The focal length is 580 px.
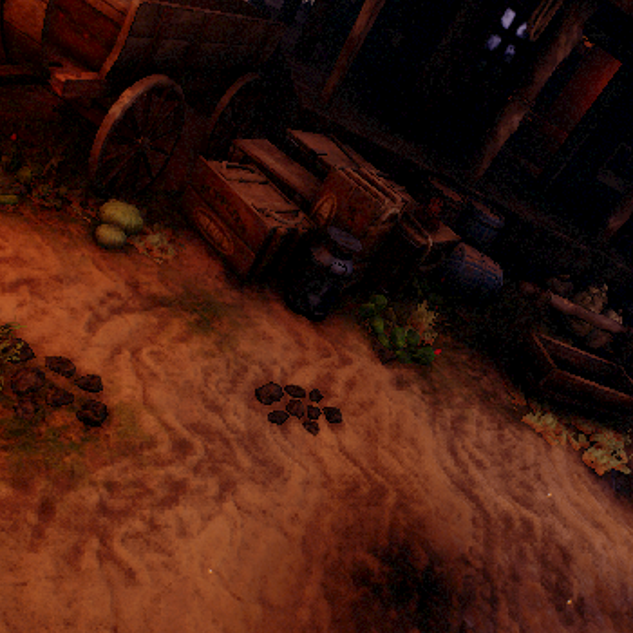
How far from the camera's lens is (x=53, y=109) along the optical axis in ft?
19.9

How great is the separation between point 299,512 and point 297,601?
559 millimetres

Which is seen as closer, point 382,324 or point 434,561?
point 434,561

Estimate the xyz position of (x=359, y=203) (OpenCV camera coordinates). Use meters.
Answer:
(0.39, -0.98, 5.27)

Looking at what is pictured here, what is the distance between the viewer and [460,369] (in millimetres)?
5910

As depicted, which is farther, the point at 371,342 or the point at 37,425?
the point at 371,342

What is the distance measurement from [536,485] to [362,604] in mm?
2393

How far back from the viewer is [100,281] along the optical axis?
4274mm

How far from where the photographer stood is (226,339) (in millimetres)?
4444

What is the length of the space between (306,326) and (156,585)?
2.82 m

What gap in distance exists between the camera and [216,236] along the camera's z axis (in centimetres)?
534

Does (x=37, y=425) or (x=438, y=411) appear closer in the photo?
(x=37, y=425)

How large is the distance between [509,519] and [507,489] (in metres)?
0.37

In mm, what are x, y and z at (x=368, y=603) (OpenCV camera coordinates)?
(295, 1634, 3150)

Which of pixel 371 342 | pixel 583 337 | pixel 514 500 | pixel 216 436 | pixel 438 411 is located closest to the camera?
pixel 216 436

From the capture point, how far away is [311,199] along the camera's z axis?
18.6 feet

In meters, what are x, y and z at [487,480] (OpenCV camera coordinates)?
(1.41, 1.36, 4.63)

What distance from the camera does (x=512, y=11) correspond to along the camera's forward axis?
8.46 metres

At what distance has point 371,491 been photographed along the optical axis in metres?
3.88

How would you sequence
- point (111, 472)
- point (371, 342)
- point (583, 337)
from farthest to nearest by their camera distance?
point (583, 337) → point (371, 342) → point (111, 472)

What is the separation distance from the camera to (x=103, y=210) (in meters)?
4.75

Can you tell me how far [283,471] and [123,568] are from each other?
122 cm

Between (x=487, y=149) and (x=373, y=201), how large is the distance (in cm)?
314
